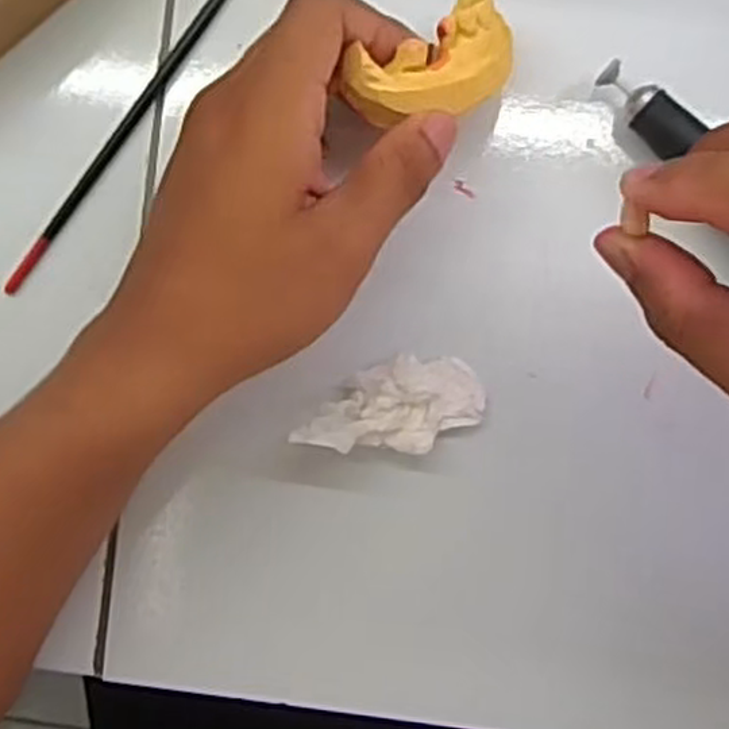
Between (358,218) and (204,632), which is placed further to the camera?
(204,632)

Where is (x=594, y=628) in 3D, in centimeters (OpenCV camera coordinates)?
(9.1, 10.4, 36.0)

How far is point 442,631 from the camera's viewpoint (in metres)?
0.362

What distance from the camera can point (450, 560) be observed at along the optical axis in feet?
1.173

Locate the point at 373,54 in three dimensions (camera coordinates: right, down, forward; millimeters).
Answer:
(3, -98, 303)

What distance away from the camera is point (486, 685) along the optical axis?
0.364m

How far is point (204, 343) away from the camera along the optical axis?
0.272 metres

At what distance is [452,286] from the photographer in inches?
13.73

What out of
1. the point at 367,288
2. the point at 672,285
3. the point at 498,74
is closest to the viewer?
the point at 672,285

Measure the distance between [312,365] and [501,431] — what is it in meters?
0.075

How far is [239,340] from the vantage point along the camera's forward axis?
0.276 m

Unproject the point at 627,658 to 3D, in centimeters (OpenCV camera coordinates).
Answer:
(10.4, 11.6, 36.0)

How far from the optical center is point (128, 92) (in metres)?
0.361

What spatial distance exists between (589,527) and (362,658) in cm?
10.3

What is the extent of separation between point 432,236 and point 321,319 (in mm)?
81

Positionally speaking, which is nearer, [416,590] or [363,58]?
[363,58]

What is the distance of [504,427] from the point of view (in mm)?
349

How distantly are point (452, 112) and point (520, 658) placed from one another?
20.8 centimetres

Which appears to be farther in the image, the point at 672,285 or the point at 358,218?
the point at 358,218

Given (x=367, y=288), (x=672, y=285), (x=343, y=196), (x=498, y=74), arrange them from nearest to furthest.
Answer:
1. (x=672, y=285)
2. (x=343, y=196)
3. (x=498, y=74)
4. (x=367, y=288)

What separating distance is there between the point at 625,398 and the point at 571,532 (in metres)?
0.056

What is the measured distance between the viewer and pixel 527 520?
14.02 inches

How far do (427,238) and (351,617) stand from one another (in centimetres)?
14.9
